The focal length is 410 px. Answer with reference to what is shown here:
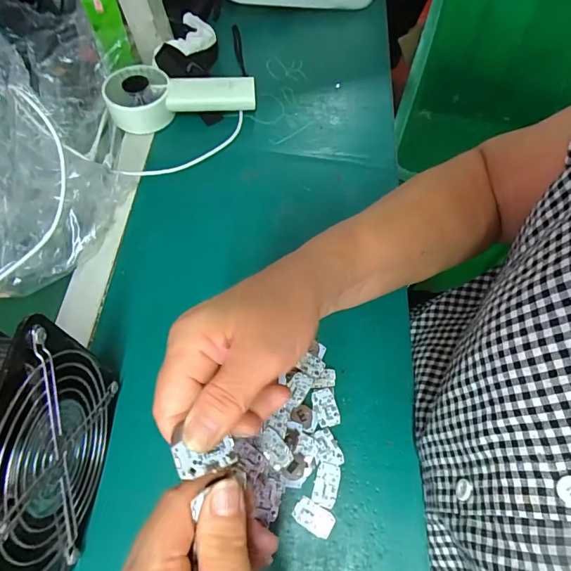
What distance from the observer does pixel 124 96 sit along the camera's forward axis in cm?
48.1

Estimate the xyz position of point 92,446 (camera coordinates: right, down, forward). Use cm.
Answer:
(-14.6, 12.1, 31.0)

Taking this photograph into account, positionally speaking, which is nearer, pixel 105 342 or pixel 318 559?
pixel 318 559

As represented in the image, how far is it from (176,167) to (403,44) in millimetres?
766

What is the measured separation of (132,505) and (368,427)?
7.99 inches

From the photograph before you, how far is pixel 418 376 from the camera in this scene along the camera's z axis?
351 mm

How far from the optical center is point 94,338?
0.39 metres

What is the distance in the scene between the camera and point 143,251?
0.44m

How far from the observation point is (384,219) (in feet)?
0.90

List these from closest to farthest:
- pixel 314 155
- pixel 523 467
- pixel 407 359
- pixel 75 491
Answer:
pixel 523 467, pixel 75 491, pixel 407 359, pixel 314 155

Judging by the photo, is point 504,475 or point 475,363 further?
point 475,363

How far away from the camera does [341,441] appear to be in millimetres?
333

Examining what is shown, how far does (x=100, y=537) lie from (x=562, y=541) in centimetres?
31.3

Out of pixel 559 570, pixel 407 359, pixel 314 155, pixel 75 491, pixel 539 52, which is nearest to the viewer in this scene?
pixel 559 570

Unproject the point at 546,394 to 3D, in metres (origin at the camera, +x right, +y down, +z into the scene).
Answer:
(0.132, 0.055, 0.207)

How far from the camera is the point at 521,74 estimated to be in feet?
3.04

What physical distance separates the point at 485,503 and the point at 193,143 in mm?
472

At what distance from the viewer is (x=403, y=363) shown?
0.37 metres

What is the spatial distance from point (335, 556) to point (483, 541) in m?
0.12

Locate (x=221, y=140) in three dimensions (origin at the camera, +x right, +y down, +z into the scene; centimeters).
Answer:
(-8.0, -18.2, 51.7)

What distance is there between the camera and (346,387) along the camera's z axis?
1.173 ft

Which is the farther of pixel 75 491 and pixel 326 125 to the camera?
pixel 326 125

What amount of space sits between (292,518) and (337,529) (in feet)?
0.11
